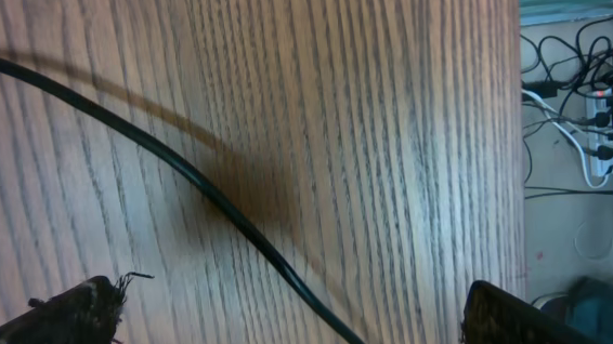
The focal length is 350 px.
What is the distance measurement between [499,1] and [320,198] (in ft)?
0.391

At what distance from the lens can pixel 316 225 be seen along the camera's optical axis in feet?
0.524

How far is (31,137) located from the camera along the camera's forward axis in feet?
0.453

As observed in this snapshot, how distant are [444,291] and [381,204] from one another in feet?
0.183

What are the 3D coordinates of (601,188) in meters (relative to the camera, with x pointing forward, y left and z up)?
(1.082, -0.896, -0.051)

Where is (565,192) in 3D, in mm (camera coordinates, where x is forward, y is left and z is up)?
(1069, -780, -60)

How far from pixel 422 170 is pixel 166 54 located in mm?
123

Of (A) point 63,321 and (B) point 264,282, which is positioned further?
(B) point 264,282

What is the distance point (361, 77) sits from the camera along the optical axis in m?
0.154

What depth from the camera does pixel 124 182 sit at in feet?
0.478

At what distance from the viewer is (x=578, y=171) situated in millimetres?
1065

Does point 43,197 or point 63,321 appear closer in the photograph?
point 63,321

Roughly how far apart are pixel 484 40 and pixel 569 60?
3.663 ft

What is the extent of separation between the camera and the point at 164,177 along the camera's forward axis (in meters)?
0.148

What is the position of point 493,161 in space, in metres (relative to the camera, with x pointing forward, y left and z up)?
(0.168, -0.088, 0.005)

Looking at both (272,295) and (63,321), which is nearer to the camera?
(63,321)

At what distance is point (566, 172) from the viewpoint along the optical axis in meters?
1.060

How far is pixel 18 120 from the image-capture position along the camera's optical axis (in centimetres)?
13.7

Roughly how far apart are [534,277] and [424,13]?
1.207m

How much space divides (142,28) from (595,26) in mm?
1290

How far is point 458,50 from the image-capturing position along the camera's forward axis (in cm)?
15.8
